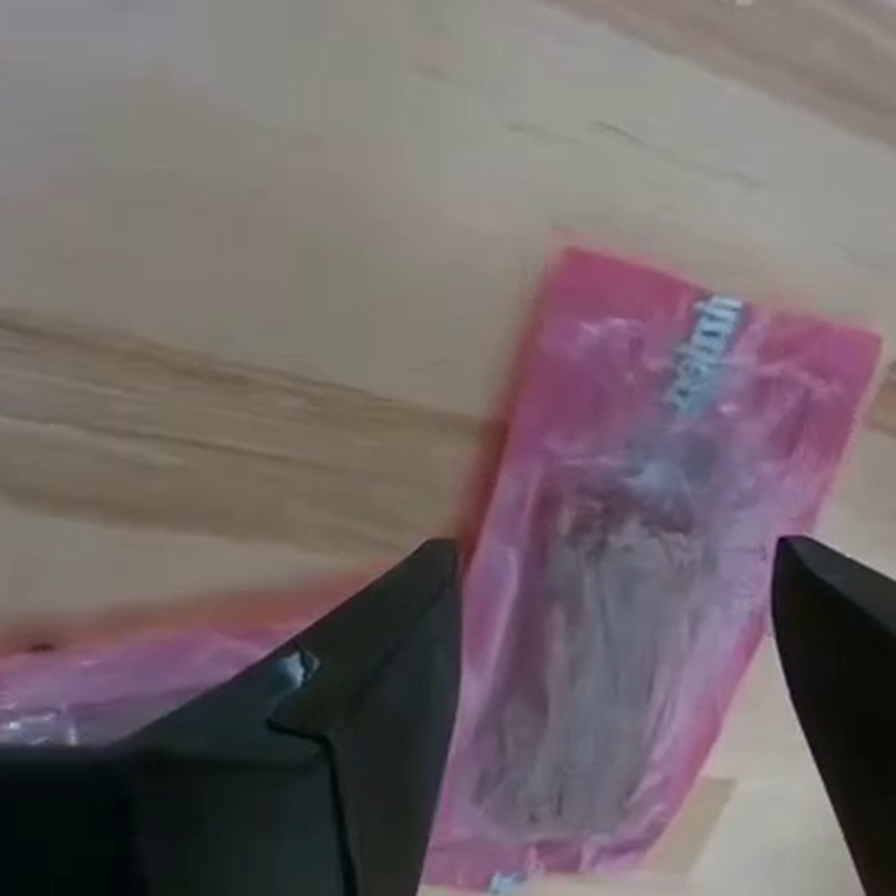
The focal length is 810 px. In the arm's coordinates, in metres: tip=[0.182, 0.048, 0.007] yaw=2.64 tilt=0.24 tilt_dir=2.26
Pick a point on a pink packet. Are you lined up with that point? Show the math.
Pink packet: pixel (640, 598)
Going straight down, the gripper lands at: (602, 505)
Offset right in the image ≈ 0.007 m
Offset up in the image ≈ -0.018 m
Image right, in the arm's axes = (cos(yaw), sin(yaw)) = (cos(2.64), sin(2.64)) = (-0.877, 0.481)
Image up, in the arm's axes = (-sin(yaw), cos(yaw)) = (-0.481, -0.877)
Move = offset right × image right + offset up × image up = 0.007 × (-0.877, 0.481) + (-0.018) × (-0.481, -0.877) = (0.003, 0.019) m
Goal = tip + move = (0.182, 0.048) + (0.003, 0.019) = (0.185, 0.067) m
Distance to move = √(0.003² + 0.019²) = 0.019 m
Lined up (within 0.02 m)? 0.019 < 0.02, so yes
